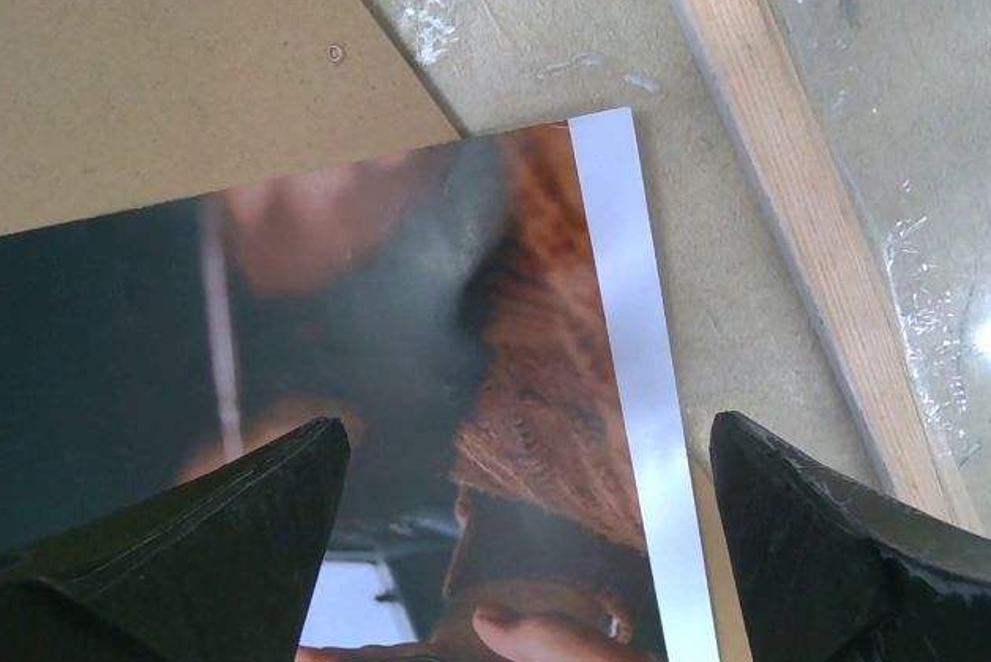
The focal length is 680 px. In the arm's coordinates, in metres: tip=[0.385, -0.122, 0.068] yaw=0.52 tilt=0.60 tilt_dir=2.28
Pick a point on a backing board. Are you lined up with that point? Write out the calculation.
Backing board: at (122, 70)
Going straight down, the gripper lands at: (556, 361)
Gap right in the picture ≈ -0.120 m
Gap up in the picture ≈ 0.080 m
Picture right, in the arm's axes = (cos(yaw), sin(yaw)) = (cos(0.52), sin(0.52)) = (0.868, 0.497)
Picture up, in the arm's axes = (-sin(yaw), cos(yaw)) = (-0.497, 0.868)
Move = gap right × picture right + gap up × picture up = -0.120 × (0.868, 0.497) + 0.080 × (-0.497, 0.868) = (-0.144, 0.010) m
Target = tip + move = (0.385, -0.122) + (-0.144, 0.010) = (0.241, -0.112) m
Distance to move = √((-0.144)² + 0.010²) = 0.144 m
Lined up (within 0.02 m)? 0.144 ≥ 0.02, so no
